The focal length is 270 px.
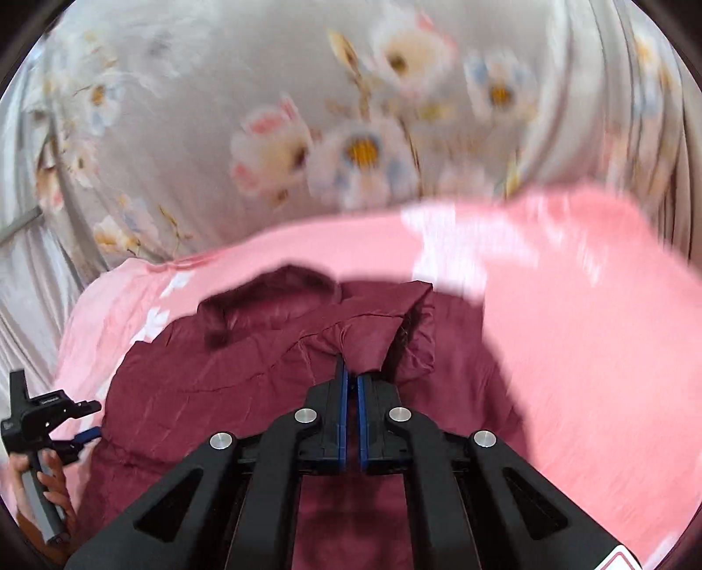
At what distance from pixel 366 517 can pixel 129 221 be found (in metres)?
0.784

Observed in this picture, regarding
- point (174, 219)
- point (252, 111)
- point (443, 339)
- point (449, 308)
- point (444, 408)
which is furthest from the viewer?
point (174, 219)

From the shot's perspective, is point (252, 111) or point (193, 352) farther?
point (252, 111)

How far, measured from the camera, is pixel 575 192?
416 mm

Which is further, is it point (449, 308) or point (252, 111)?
point (252, 111)

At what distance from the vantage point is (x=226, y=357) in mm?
288

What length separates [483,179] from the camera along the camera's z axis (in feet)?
1.623

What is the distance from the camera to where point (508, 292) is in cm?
30.6

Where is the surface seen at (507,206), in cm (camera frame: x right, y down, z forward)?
(32.5, -18.5, 48.6)

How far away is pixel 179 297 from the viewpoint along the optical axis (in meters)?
0.505

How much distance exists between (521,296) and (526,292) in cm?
1.3

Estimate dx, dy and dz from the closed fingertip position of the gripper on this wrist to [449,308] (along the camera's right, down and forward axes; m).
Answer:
(0.097, -0.022, 0.136)

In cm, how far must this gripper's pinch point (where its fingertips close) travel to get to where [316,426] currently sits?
5.6

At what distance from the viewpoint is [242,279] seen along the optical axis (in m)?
0.470

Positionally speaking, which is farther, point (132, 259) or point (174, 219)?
point (132, 259)

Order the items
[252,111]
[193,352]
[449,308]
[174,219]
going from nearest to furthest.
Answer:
1. [449,308]
2. [193,352]
3. [252,111]
4. [174,219]

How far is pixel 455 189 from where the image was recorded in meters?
0.523

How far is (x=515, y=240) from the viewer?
40.0 cm

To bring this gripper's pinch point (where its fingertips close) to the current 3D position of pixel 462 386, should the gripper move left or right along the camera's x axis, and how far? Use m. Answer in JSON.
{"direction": "right", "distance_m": 0.083}

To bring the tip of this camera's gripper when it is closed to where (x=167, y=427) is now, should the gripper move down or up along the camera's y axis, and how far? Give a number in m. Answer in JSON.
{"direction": "down", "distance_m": 0.104}

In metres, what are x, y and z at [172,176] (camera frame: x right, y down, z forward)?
(-0.385, -0.253, 0.448)

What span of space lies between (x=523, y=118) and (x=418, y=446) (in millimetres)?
599

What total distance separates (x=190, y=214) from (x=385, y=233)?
1.438ft

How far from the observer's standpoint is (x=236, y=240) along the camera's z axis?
1.952ft

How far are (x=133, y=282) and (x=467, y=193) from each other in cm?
85.2

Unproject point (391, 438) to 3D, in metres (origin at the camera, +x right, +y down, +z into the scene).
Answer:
(0.011, 0.043, 0.072)

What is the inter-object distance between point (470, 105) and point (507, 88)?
0.095 meters
